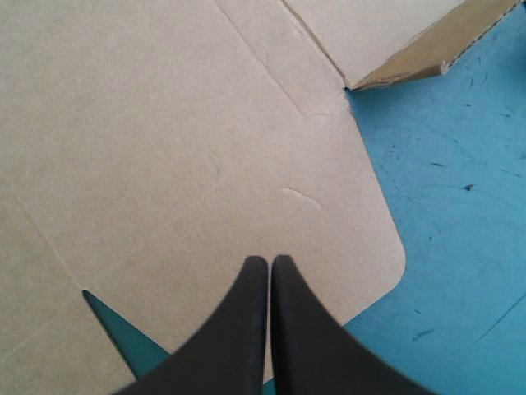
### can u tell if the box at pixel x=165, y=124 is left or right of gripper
Hmm, left.

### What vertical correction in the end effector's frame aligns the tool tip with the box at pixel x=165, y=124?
You'd move 0.023 m up.

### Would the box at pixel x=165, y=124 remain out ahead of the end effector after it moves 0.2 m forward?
no

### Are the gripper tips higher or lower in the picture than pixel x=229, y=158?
The gripper tips are lower in the picture.

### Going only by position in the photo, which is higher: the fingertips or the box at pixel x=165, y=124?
In the photo, the box at pixel x=165, y=124 appears higher than the fingertips.

